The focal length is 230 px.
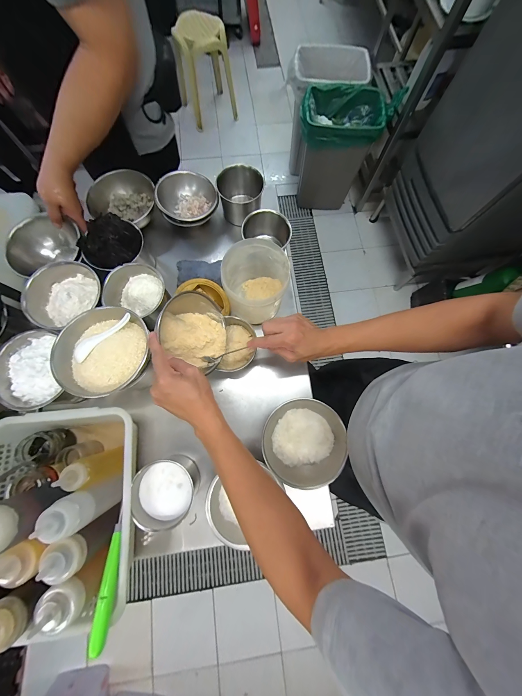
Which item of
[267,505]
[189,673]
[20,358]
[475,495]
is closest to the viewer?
[475,495]

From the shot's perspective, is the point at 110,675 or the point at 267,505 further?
the point at 110,675

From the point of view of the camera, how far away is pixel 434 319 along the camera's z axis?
0.356 m

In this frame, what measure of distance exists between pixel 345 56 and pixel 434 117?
57.8cm

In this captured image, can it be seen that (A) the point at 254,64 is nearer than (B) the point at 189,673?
No

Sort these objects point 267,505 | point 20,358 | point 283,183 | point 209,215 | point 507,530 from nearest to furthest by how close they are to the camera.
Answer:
point 507,530 < point 267,505 < point 20,358 < point 209,215 < point 283,183

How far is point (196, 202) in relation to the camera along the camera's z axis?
0.623 m

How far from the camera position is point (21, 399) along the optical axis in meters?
0.471

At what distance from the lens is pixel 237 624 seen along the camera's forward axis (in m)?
1.143

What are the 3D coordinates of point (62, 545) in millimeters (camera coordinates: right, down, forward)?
(-294, 294, 346)

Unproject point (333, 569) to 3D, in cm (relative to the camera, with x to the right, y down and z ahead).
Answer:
(8.6, 26.4, 27.8)

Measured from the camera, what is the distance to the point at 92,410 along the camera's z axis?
1.456ft

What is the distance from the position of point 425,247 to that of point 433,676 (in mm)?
1435

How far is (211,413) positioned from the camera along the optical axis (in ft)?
1.143

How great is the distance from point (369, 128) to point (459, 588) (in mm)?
1661

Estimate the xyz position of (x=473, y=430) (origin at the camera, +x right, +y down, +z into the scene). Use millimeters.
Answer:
(203, 78, 222)

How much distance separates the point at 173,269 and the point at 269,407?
46.2cm

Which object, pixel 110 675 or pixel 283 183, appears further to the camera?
pixel 283 183

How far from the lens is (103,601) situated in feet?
1.211

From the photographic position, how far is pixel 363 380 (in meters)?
0.499

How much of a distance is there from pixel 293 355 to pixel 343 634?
0.324 metres

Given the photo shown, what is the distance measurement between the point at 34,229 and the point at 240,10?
8.145ft

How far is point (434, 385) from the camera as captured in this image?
29.3 cm
